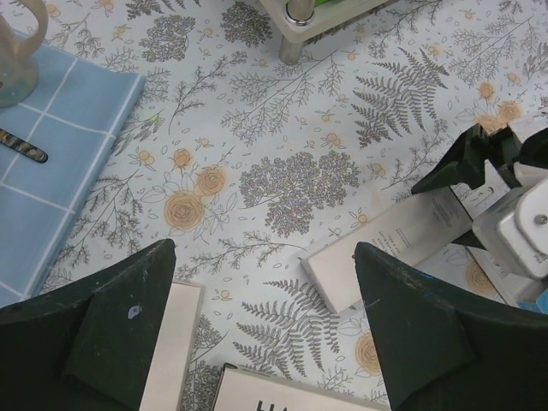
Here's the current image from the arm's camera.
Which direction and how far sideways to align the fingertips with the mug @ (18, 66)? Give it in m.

0.236 m left

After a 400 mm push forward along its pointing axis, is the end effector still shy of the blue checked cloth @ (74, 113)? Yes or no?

No

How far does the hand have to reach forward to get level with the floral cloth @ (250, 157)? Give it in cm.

18.9 cm

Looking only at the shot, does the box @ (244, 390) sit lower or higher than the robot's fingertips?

Lower

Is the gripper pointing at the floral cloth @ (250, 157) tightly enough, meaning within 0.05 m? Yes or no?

No

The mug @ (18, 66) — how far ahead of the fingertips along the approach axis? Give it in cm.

22.2 cm

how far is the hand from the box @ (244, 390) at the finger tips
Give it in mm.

191 mm

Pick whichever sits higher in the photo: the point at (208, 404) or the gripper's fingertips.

The gripper's fingertips

